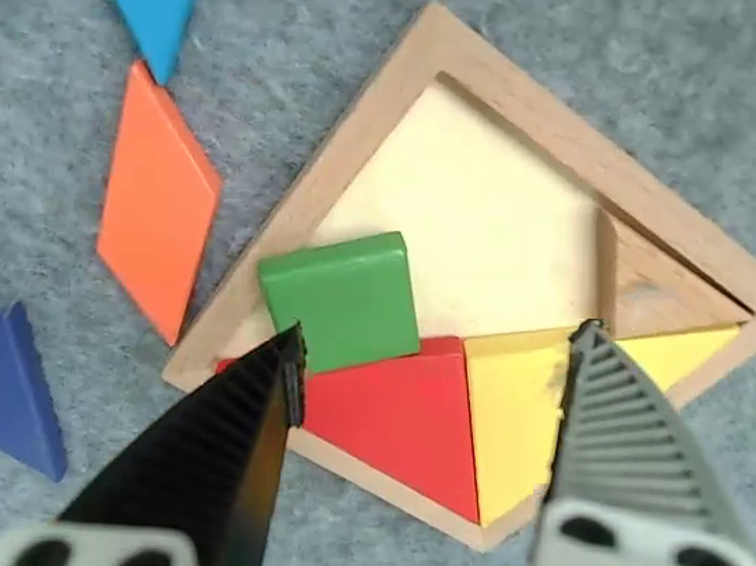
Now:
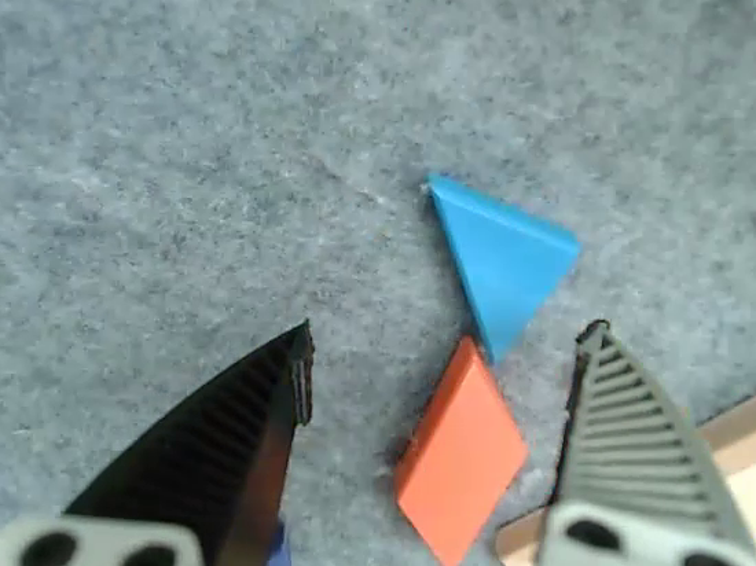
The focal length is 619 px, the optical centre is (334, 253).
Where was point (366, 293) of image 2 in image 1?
[34, 12]
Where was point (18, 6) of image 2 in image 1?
out of view
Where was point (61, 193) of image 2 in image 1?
out of view
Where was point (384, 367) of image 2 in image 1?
[72, 103]
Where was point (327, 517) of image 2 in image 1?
[61, 291]
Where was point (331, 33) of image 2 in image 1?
out of view
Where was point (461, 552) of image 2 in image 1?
[178, 316]
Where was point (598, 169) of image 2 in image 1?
out of view
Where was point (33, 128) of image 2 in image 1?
out of view
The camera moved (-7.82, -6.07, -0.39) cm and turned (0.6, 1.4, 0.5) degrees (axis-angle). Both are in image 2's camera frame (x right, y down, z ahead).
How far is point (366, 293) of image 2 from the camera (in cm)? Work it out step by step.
In image 1: (34, 12)
Lens distortion: small
With the camera's turn undone = (34, 12) rotated by (-0.6, -1.4, -0.5) degrees = (14, 19)
Parallax in x = 14 - 366 = -352 px
Pixels from centre = 14 - 334 = -320 px
Depth = (focal length × move right - pixels from centre × move ahead) / parallax = (619 × (-7.82) - (-320) × (-0.39)) / (-352) = (-4840.58 - 124.8) / (-352) = -4965.38 / (-352) = 14.1 cm
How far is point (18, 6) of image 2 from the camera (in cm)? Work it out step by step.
In image 1: out of view, so can't triangulate
Depth by eye ≈ 11.6 cm
